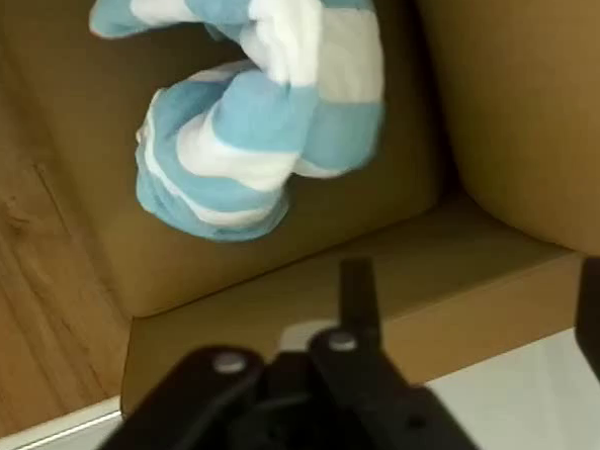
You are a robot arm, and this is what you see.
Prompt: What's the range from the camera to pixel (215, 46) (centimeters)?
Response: 93.4 centimeters

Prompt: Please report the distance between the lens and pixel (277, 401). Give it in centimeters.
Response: 11.7 centimeters

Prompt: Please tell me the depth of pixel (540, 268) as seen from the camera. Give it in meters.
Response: 0.812 meters

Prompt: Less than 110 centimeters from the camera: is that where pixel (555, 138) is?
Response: yes

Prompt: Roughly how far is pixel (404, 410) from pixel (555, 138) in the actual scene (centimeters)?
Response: 67.0 centimeters

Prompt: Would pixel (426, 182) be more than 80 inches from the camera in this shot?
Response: no

